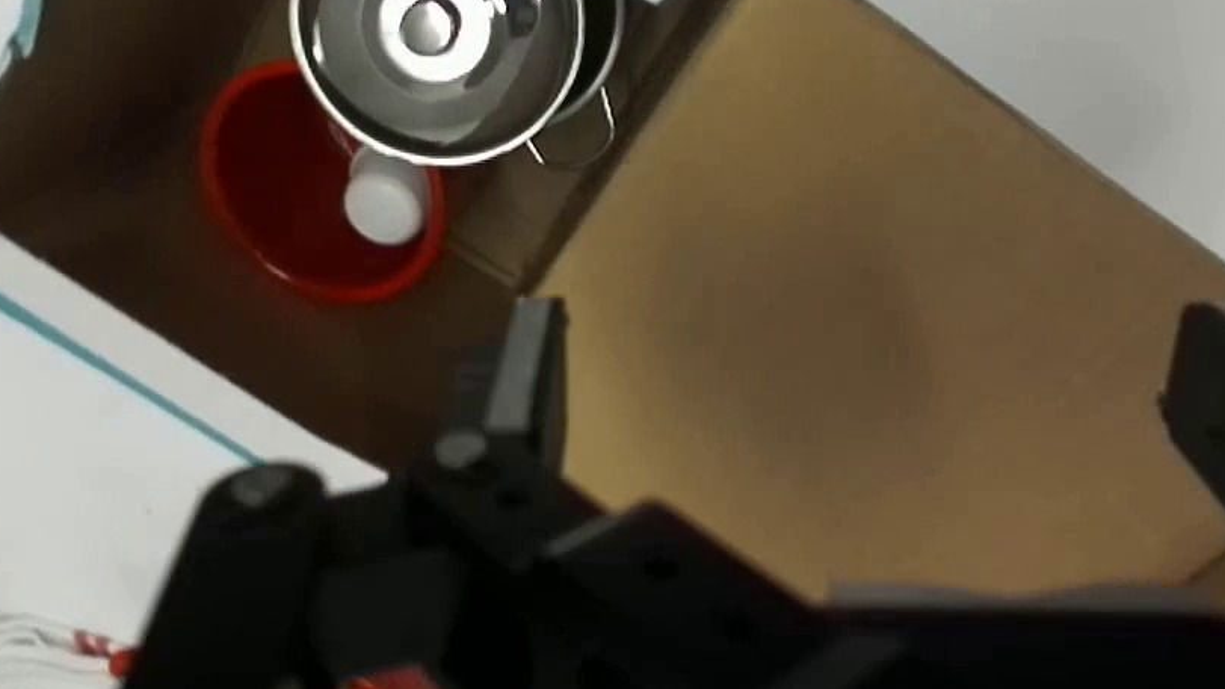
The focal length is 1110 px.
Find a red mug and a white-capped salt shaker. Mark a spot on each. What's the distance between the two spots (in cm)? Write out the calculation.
Red mug: at (254, 169), depth: about 40.7 cm
White-capped salt shaker: at (385, 201), depth: about 39.7 cm
Difference in the image plane: about 5.2 cm
Depth difference = 40.7 - 39.7 = 1.0 cm
Distance = sqrt(difference in the image plane^2 + depth difference^2) = sqrt(5.2^2 + 1.0^2) = 5.3 cm
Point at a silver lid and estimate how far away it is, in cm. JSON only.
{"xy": [428, 23], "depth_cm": 35.9}
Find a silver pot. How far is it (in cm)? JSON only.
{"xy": [601, 38], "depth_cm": 37.5}
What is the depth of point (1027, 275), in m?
0.233
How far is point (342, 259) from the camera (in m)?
0.410
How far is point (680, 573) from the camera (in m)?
0.090
